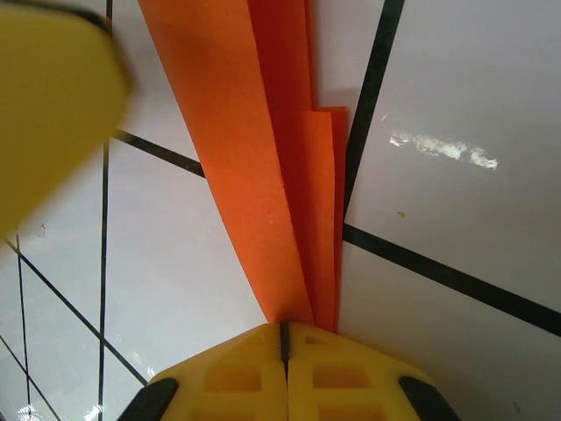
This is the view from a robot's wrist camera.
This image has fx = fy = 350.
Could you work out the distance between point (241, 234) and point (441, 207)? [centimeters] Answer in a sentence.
My estimate is 4.6cm.
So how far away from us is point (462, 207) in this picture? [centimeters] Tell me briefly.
Close to 6.4cm.
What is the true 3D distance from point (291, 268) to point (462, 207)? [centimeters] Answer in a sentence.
It's about 3.9cm.
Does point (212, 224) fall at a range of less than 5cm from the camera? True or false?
false
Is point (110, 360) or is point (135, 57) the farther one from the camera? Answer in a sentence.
Point (110, 360) is the more distant one.
